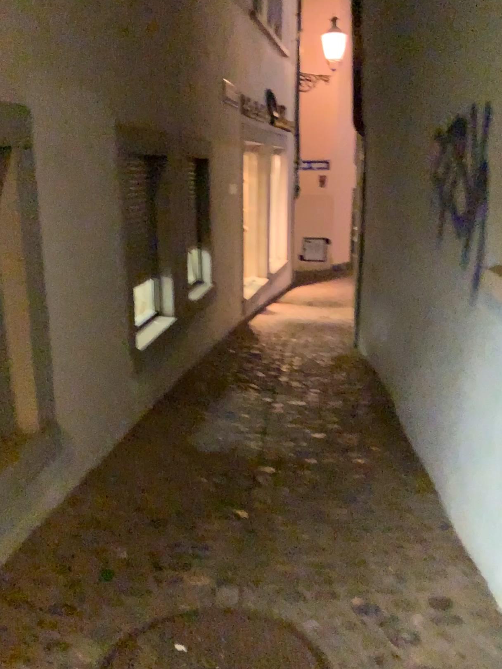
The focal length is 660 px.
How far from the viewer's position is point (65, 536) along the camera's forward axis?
272 cm

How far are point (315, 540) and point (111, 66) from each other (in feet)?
8.14

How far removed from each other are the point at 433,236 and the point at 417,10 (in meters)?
1.36

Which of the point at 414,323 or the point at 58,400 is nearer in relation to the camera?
the point at 58,400

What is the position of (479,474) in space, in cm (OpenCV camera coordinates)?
(91, 56, 263)

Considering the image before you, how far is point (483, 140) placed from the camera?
8.73 ft

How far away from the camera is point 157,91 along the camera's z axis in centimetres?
412

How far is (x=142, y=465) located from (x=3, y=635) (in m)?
1.43

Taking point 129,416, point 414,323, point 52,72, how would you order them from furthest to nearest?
point 414,323 > point 129,416 > point 52,72

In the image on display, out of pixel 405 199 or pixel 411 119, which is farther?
pixel 405 199

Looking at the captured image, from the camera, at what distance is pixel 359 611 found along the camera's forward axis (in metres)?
2.30

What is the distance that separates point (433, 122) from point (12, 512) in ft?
9.42

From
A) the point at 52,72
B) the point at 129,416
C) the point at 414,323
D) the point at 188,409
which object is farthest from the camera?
the point at 188,409

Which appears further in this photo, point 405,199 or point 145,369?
point 405,199

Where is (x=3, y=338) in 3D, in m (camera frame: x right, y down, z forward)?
(-0.95, 0.02, 2.50)

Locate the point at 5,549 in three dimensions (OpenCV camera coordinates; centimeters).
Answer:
(-90, 79, 241)

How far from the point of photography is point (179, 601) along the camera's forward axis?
2.34m

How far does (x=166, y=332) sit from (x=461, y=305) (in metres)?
2.16

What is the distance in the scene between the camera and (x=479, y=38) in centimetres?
269

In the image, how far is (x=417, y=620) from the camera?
87.7 inches

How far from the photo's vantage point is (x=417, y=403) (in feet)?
13.0

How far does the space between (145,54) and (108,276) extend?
1.40 m

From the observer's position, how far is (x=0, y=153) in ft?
7.90
